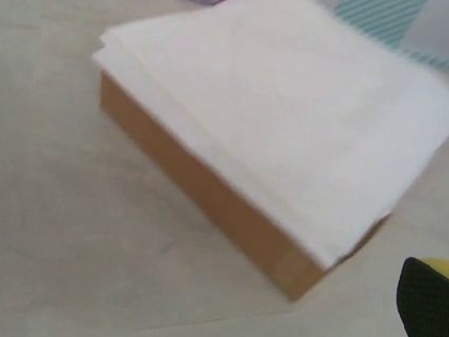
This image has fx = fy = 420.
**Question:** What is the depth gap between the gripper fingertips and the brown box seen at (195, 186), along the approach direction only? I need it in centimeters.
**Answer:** 16.5 cm.

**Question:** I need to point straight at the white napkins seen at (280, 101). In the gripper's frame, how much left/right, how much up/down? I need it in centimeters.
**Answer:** Move the gripper 6.3 cm right and 4.1 cm down.

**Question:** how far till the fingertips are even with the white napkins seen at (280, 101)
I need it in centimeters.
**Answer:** It's 20.0 cm.

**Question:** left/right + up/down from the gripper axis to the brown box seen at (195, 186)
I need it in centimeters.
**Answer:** To center the brown box seen at (195, 186) on the tool axis, the gripper moves 0.4 cm right and 8.8 cm down.

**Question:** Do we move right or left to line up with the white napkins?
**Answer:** Looks like right.

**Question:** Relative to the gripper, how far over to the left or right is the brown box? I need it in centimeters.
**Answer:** For the brown box: 0.4 cm right.

